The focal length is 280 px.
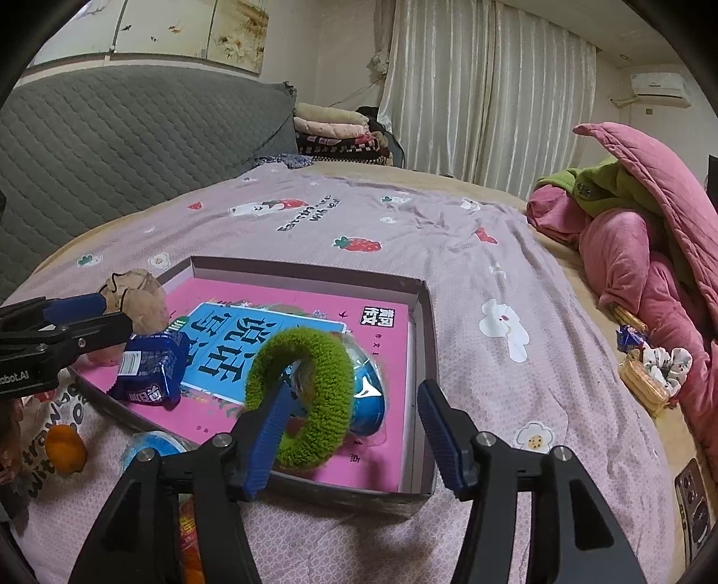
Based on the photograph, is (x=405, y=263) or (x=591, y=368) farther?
(x=405, y=263)

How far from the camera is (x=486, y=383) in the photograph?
0.20m

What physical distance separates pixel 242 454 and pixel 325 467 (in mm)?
82

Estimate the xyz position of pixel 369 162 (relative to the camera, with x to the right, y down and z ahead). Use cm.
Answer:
(8.5, -104.2, 168.6)

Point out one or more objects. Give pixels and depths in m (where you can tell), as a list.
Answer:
- green fuzzy ring (305,395)
- shiny blue packet (367,395): 0.135 m
- blue-lidded cup (155,441): 0.097 m
- grey padded headboard (112,135)

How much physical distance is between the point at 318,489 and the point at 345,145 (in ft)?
6.31

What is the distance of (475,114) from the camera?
1.85m

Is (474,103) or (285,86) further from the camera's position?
(474,103)

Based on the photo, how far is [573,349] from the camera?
0.796ft

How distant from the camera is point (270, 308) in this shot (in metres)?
0.27

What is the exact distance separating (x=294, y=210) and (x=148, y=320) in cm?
41.2

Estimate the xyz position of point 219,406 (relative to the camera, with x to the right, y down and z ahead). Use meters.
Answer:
(-0.094, 0.063, 0.165)

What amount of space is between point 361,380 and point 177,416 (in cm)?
13.1

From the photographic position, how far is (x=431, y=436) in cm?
9.2

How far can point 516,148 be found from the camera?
6.293 ft

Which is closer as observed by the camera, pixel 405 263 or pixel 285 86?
pixel 405 263

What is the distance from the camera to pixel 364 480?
0.13 m

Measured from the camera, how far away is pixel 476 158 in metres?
2.11
